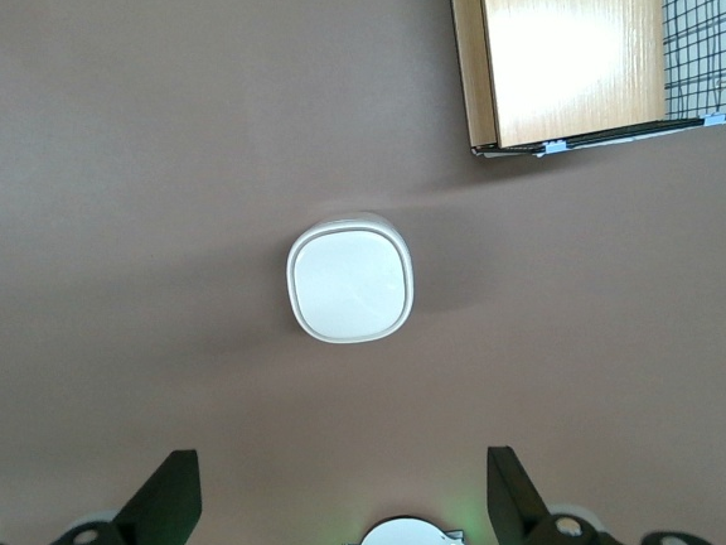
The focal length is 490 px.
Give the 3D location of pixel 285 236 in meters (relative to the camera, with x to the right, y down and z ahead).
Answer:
(-0.102, -0.047, 0.648)

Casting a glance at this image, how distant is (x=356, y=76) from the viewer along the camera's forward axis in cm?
59.8

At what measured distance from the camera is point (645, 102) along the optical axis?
44.1 centimetres

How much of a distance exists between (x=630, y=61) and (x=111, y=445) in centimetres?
82.4

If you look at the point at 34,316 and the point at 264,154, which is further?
the point at 34,316

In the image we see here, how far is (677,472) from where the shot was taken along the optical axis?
0.712m

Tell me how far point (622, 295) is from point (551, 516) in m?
0.636

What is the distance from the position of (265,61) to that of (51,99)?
27.6 cm

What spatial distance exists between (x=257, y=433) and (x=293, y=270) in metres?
0.324

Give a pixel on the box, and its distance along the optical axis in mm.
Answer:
[587, 59], 435 mm

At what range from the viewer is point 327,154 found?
24.45 inches

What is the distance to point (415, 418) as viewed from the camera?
2.311ft

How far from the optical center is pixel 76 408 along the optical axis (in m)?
0.719

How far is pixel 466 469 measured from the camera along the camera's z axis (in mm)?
722

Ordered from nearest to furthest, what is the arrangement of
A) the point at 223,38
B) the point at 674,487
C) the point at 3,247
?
the point at 223,38
the point at 3,247
the point at 674,487

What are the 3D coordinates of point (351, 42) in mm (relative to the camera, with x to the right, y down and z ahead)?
(-14, -279, 589)

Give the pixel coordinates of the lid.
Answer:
[352,284]

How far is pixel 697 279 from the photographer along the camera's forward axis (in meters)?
0.642
